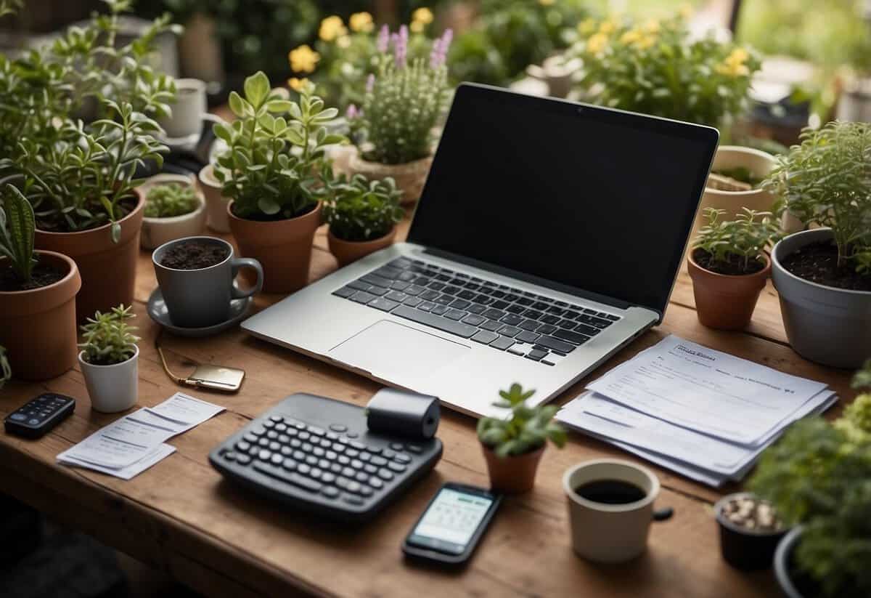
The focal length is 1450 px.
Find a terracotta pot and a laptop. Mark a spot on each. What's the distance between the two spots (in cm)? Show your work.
Terracotta pot: at (101, 261), depth ≈ 135.5 cm
Laptop: at (514, 254), depth ≈ 141.3 cm
Gap in the image plane ≈ 38.8 cm
Depth gap = 141.3 - 135.5 = 5.8 cm
Total distance = √(gap in the image plane² + depth gap²) = √(38.8² + 5.8²) = 39.2 cm
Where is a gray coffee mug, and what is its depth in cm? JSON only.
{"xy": [203, 286], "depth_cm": 133.6}
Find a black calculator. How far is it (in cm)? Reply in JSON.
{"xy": [324, 458], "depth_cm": 115.1}
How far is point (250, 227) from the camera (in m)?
1.393
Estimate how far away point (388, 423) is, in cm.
116.5
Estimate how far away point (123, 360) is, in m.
1.242
